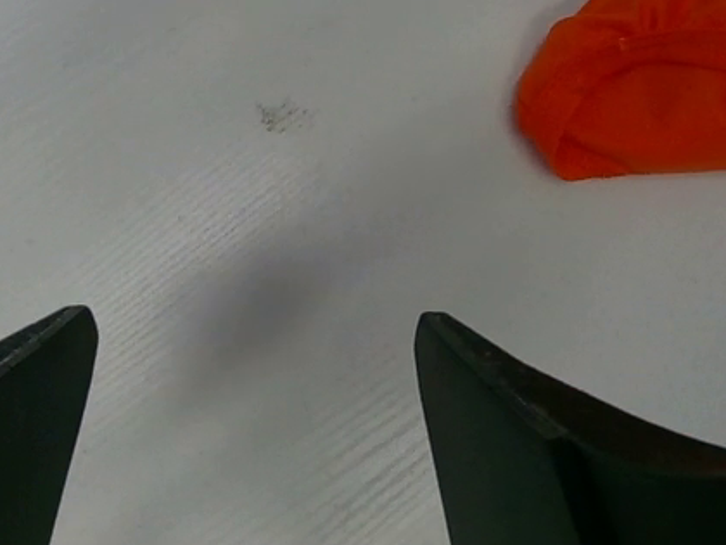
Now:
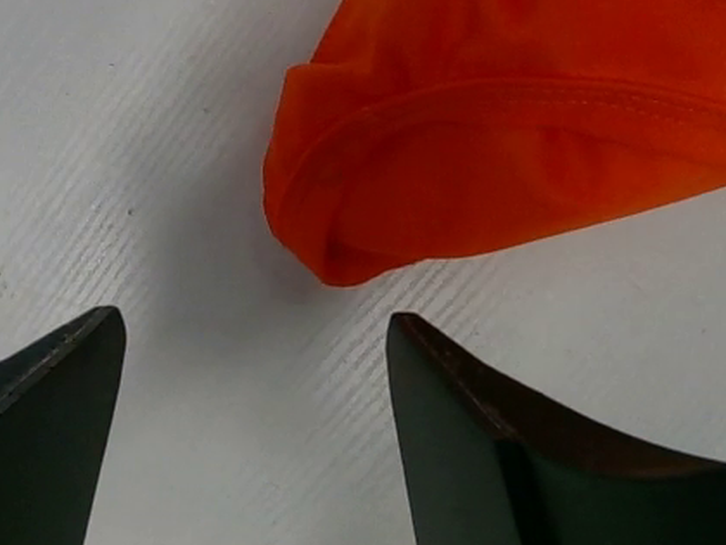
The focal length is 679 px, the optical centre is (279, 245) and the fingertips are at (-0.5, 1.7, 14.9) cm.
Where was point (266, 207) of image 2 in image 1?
[519, 105]
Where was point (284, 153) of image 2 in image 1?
[545, 68]
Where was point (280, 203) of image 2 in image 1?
[534, 100]
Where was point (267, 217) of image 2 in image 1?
[515, 114]
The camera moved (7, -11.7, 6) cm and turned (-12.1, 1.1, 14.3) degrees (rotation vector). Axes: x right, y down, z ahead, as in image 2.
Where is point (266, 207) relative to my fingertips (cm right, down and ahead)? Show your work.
In image 1: (519, 105)
Lens distortion: small
With the camera's turn undone = (519, 105) rotated by (12.1, -1.1, -14.3) degrees = (459, -110)
Parallax in y = -110 - 207 = -317 px
Pixels from centre = -110 - 245 = -355 px
Depth = (focal length * move down - pixels from centre * move ahead) / parallax = (679 * (-11.7) - (-355) * 6) / (-317) = (-7944.3 - (-2130)) / (-317) = -5814.3 / (-317) = 18.3 cm
Right of the camera = (x - centre x) * depth / focal length = (266 - 279) * 18.3 / 679 = -0.4 cm
Down from the camera = (y - centre y) * depth / focal length = (207 - 245) * 18.3 / 679 = -1.0 cm
Offset = (right, down, depth) - fingertips = (-0.4, -1.0, 18.3) - (-0.5, 1.7, 14.9) = (0.1, -2.7, 3.4) cm
Would closing now pinch that exact spot? no
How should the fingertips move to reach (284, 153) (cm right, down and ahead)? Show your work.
In image 1: (545, 68)
Lens distortion: small
With the camera's turn undone = (545, 68) rotated by (12.1, -1.1, -14.3) degrees = (479, -160)
Parallax in y = -160 - 153 = -313 px
Pixels from centre = -160 - 245 = -405 px
Depth = (focal length * move down - pixels from centre * move ahead) / parallax = (679 * (-11.7) - (-405) * 6) / (-313) = (-7944.3 - (-2430)) / (-313) = -5514.3 / (-313) = 17.6 cm
Right of the camera = (x - centre x) * depth / focal length = (284 - 279) * 17.6 / 679 = 0.1 cm
Down from the camera = (y - centre y) * depth / focal length = (153 - 245) * 17.6 / 679 = -2.4 cm
Offset = (right, down, depth) - fingertips = (0.1, -2.4, 17.6) - (-0.5, 1.7, 14.9) = (0.6, -4.1, 2.7) cm
Would closing now pinch that exact spot? no
